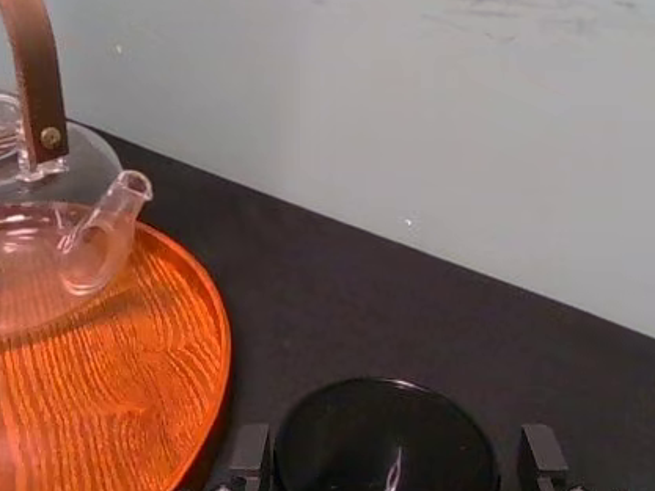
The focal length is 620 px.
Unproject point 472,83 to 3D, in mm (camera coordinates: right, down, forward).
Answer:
(86, -96, 363)

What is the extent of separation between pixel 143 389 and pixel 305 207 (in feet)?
0.732

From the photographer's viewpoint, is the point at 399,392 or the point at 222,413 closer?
the point at 399,392

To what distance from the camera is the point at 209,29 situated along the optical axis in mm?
472

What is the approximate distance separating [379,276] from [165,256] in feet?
0.426

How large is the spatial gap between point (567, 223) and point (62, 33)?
0.479 meters

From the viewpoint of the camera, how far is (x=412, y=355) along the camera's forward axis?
0.319 metres

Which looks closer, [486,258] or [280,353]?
[280,353]

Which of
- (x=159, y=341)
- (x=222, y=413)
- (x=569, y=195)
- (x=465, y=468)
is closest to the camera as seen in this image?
(x=465, y=468)

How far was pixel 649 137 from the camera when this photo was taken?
315 mm

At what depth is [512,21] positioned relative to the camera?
0.337m

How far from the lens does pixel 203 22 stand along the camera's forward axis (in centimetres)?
47.4

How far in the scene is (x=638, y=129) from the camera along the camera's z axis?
0.317 metres

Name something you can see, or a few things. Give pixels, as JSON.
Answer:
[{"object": "glass", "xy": [385, 477]}]

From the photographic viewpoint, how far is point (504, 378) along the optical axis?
0.306 meters

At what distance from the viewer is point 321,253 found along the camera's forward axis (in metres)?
0.412

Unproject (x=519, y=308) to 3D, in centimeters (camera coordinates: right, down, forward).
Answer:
(11.6, 3.8, 36.6)

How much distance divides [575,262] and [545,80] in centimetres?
10.9
